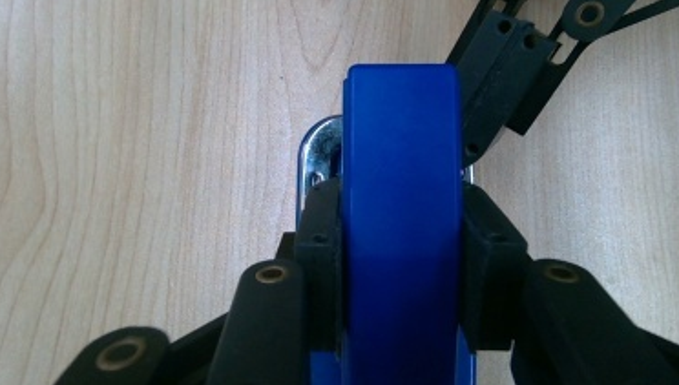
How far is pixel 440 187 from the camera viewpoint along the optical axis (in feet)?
0.232

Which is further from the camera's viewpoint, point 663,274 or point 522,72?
point 663,274

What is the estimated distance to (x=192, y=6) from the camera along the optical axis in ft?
0.488

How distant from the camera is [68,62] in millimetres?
148

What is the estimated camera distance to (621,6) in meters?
0.074

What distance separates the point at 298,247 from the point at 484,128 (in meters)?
0.054

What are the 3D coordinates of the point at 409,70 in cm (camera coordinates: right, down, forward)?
(1.3, -2.3, 7.3)

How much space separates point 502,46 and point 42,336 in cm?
16.3

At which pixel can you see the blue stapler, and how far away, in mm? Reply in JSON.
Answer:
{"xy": [402, 196], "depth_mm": 71}

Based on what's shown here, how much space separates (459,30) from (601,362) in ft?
0.413

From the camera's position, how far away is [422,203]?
7.1 centimetres

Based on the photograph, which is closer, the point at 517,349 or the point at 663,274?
the point at 517,349

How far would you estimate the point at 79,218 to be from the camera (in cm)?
13.9

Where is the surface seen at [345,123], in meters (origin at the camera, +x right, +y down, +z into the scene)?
(0.001, -0.013, 0.074)

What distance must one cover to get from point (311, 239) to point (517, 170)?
96 millimetres

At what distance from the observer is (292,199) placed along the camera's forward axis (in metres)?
0.136

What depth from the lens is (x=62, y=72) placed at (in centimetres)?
14.7
